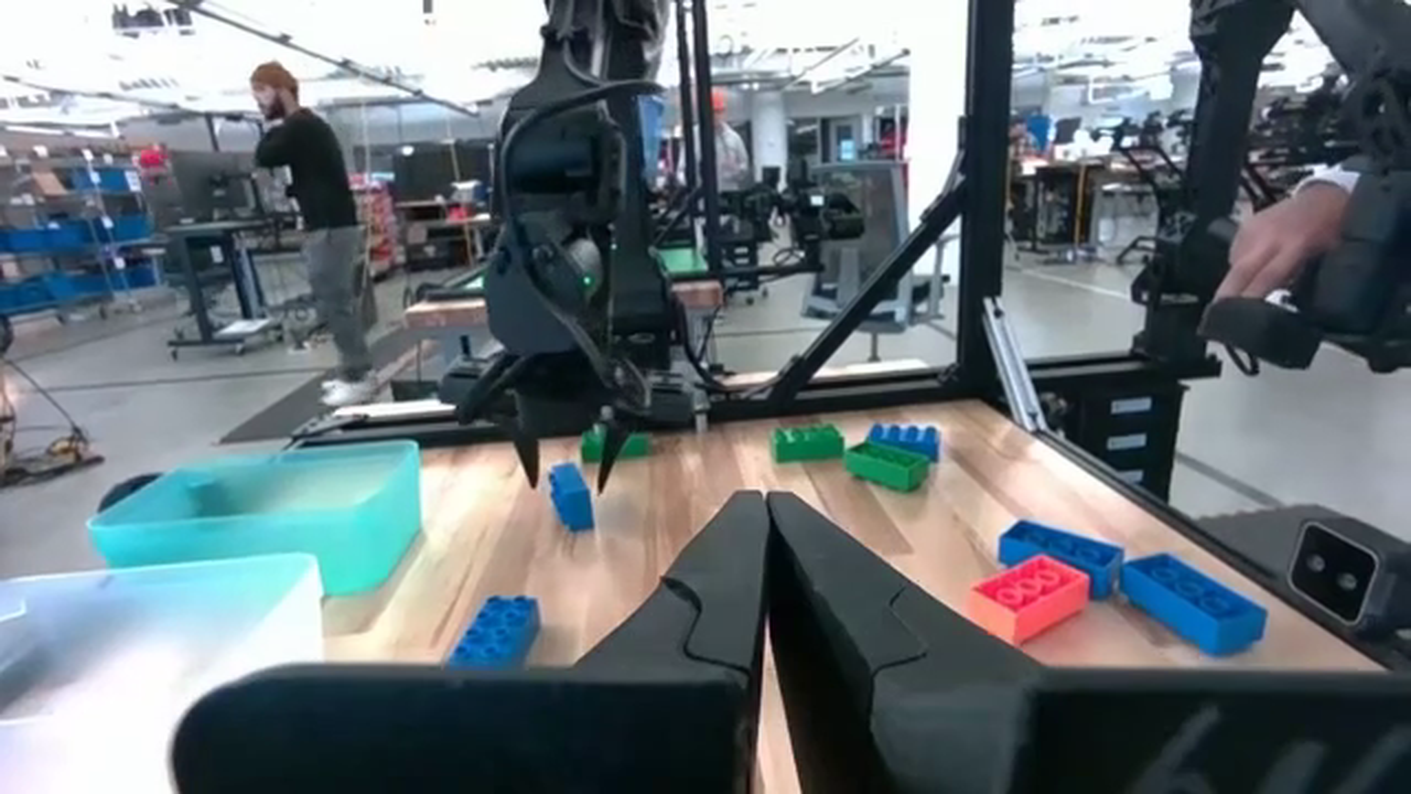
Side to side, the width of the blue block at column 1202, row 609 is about 3.4 cm.
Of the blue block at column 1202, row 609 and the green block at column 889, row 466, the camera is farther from the green block.
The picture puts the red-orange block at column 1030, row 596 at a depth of 38.7 cm.
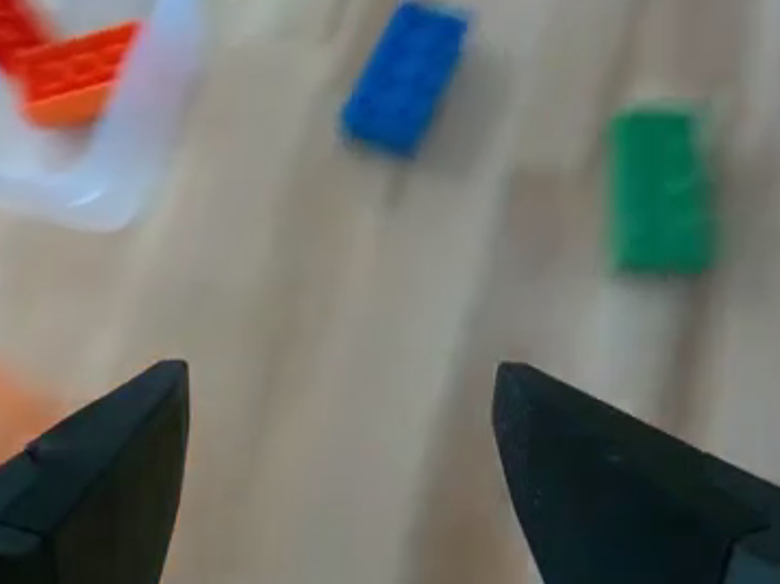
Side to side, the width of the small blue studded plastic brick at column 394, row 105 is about 3.3 cm.
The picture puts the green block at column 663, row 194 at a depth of 25.6 cm.
